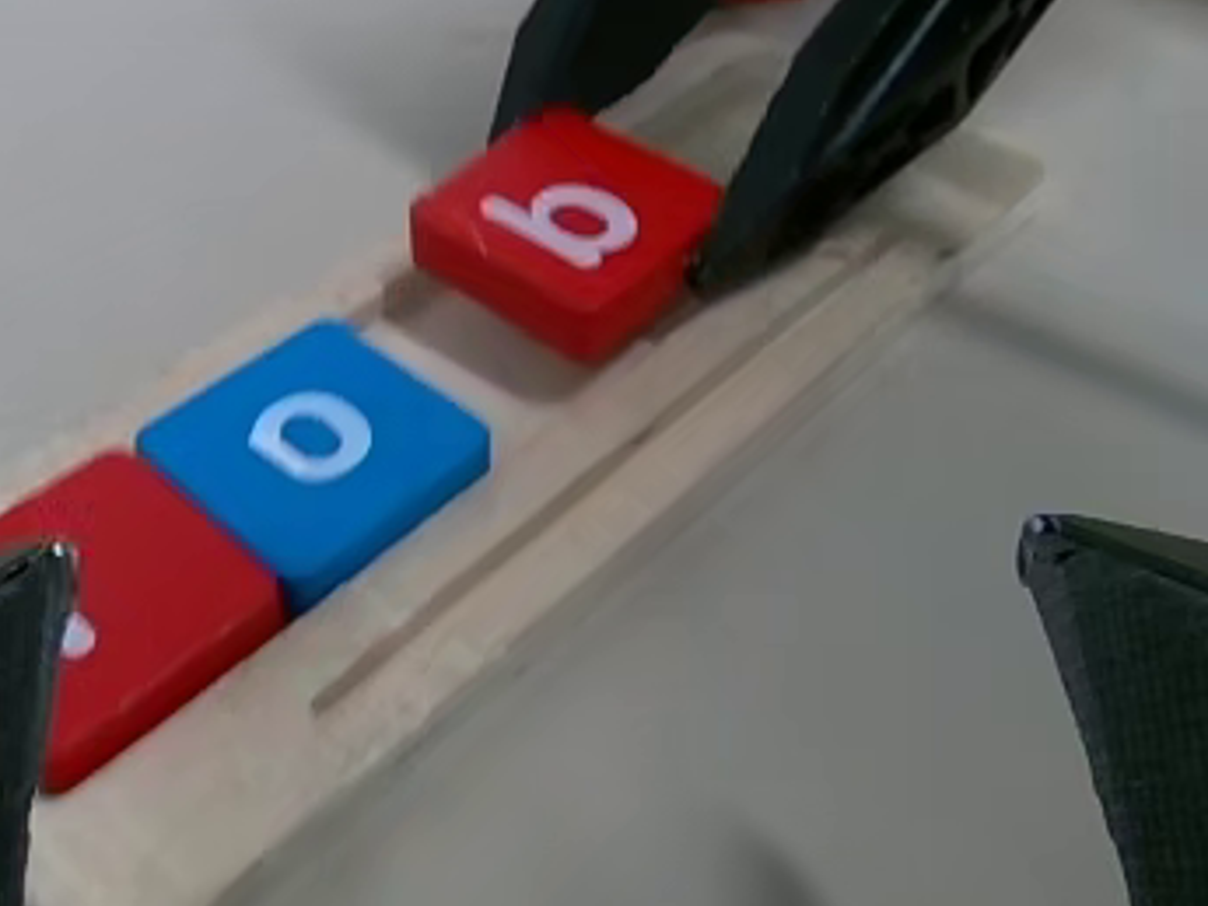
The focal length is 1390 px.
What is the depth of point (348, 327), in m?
0.17
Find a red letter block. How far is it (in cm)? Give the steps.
Pixel: (565, 229)
Edge pixels: (456, 175), (682, 288)
Size in the image = sqrt((682 - 456)**2 + (288 - 175)**2) = 253 px
True size ~ 3.4 cm
Distance = focal length * true size / size in the image = 1390 * 3.4 / 253 = 18.7 cm
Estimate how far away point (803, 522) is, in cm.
15.9
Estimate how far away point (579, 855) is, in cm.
13.2
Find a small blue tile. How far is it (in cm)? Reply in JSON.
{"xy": [316, 449], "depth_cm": 15.9}
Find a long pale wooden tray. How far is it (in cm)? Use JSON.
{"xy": [607, 456], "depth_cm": 16.5}
